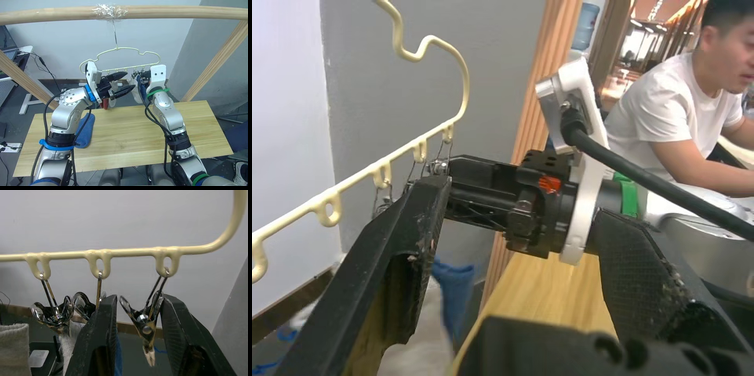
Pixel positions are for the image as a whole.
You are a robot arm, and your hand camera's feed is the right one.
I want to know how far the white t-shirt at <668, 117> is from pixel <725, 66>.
Approx. 7 inches
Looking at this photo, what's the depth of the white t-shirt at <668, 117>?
Approx. 30 inches
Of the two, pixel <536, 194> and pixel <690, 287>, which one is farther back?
Pixel <536, 194>
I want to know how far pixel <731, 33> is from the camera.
Approx. 28 inches
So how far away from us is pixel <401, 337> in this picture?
Approx. 3 inches
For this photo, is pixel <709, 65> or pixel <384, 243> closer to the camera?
Pixel <384, 243>
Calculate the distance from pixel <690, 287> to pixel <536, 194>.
Approx. 4 inches
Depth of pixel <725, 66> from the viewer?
Approx. 29 inches
